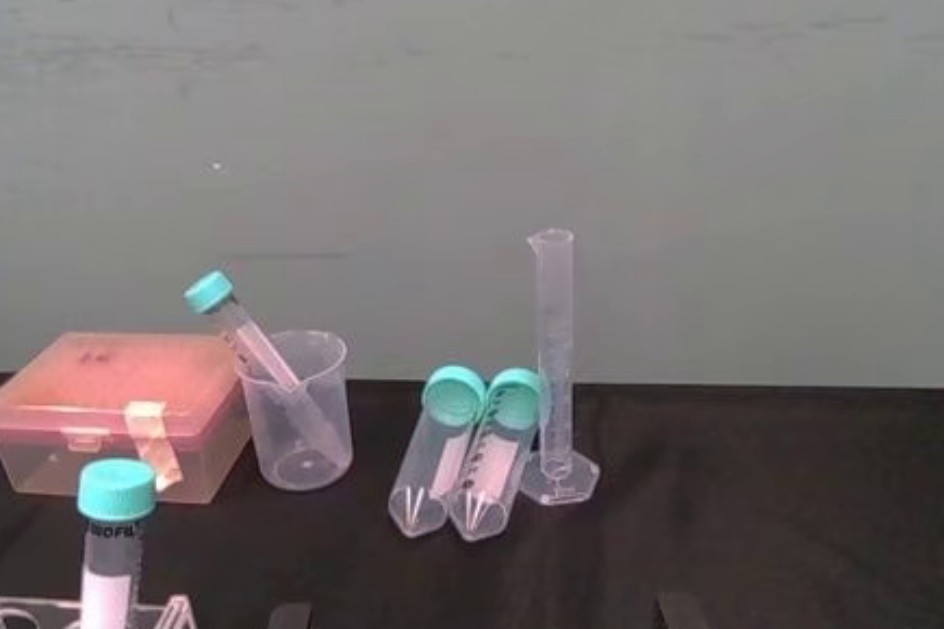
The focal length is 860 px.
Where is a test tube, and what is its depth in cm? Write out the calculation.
Pixel: (452, 400)
Opposite edges: (408, 442), (464, 460)
Size in the image = √((464 − 408)² + (460 − 442)²) = 59 px
Physical size ≈ 3.1 cm
Depth = focal length × physical size / size in the image = 860 × 3.1 / 59 = 45.2 cm
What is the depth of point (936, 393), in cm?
47.3
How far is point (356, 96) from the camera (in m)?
0.728
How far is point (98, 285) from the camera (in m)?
0.863
